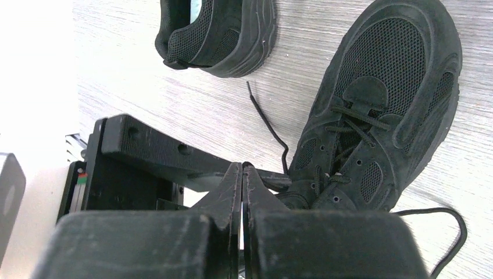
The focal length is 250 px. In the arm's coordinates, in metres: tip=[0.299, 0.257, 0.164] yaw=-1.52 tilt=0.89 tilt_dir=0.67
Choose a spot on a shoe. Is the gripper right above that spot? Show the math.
Shoe: at (223, 43)
Going straight down, the gripper lands at: (299, 145)
Error right in the picture ≈ -0.078 m
Error up in the picture ≈ 0.088 m
Picture right, in the arm's axes = (cos(yaw), sin(yaw)) = (cos(-1.52), sin(-1.52)) = (0.051, -0.999)
Picture up, in the arm's axes = (-sin(yaw), cos(yaw)) = (0.999, 0.051)
Move = error right × picture right + error up × picture up = -0.078 × (0.051, -0.999) + 0.088 × (0.999, 0.051) = (0.084, 0.082) m
Goal = tip + move = (0.299, 0.257) + (0.084, 0.082) = (0.383, 0.339) m
Distance to move = √(0.084² + 0.082²) = 0.117 m
Lined up (within 0.02 m)? 0.117 ≥ 0.02, so no
